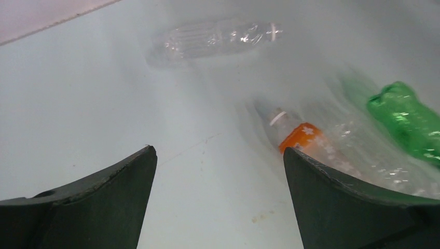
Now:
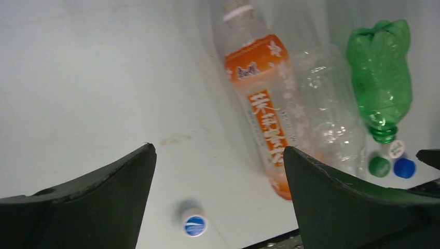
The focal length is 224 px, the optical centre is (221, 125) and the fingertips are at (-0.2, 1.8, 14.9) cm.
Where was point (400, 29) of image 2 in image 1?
[399, 87]
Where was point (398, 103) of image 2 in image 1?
out of view
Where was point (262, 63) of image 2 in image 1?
[303, 141]
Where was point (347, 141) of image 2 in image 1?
[406, 179]
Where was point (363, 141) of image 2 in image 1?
[428, 178]
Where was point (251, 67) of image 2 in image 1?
[297, 146]
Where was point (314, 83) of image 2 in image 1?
[349, 143]
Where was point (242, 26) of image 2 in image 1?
[283, 125]
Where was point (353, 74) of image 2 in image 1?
[389, 128]
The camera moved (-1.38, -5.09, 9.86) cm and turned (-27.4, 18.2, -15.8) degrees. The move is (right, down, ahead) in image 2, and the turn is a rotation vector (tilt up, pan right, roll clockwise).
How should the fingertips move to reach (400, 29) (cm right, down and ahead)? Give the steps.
In image 1: (399, 87)
Lens distortion: small
With the camera's turn undone = (399, 87) rotated by (27.4, -18.2, 15.8) degrees = (337, 22)
Disparity in x = 337 − 400 = -63 px
Pixels from centre = 337 − 221 = 116 px
Depth = (focal length × move right − pixels from centre × move ahead) / disparity = (224 × (-1.38) − 116 × 9.86) / (-63) = (-309.12 − 1143.76) / (-63) = -1452.88 / (-63) = 23.1 cm
Right of the camera ≈ 18.7 cm
Down from the camera ≈ -9.9 cm
From the fingertips = (right, down, depth) − fingertips = (18.7, -9.9, 23.1) − (-0.2, 1.8, 14.9) = (18.9, -11.7, 8.2) cm
If I closed now, would that point be between the fingertips? no
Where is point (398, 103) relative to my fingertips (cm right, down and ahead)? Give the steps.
In image 1: out of view, so can't triangulate
Estimated depth ≈ 26.2 cm
Right of the camera ≈ 21.0 cm
Down from the camera ≈ -2.6 cm
From the fingertips = (right, down, depth) − fingertips = (21.0, -2.6, 26.2) − (-0.2, 1.8, 14.9) = (21.2, -4.4, 11.3) cm
If I closed now, would that point be between the fingertips? no
